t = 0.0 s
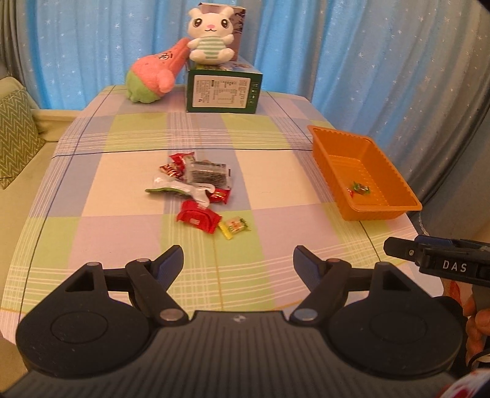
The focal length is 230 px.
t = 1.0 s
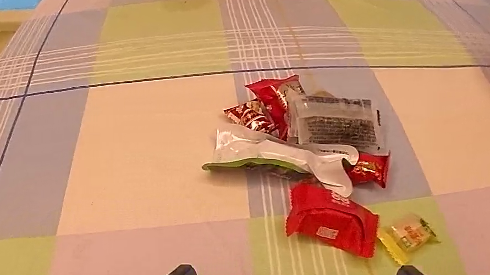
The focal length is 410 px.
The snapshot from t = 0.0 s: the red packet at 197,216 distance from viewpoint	340 mm.
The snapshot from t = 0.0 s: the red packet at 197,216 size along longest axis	64 mm.
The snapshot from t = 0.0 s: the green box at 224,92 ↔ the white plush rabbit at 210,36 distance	165 mm.
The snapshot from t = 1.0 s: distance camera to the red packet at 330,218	273 mm.
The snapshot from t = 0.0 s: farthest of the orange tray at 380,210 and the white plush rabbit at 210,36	The white plush rabbit.
